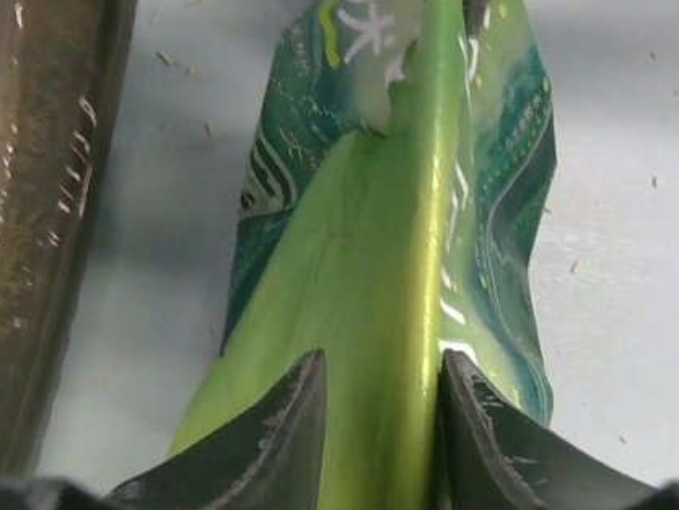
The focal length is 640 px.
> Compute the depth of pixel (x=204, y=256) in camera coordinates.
0.334 metres.
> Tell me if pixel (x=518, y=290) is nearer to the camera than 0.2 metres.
No.
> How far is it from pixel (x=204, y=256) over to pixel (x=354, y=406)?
0.214 metres.
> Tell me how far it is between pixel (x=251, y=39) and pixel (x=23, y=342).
0.208 metres.
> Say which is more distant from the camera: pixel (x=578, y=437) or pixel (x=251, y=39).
Pixel (x=251, y=39).
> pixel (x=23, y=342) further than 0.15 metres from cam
Yes.
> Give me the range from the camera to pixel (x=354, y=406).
0.135 metres.
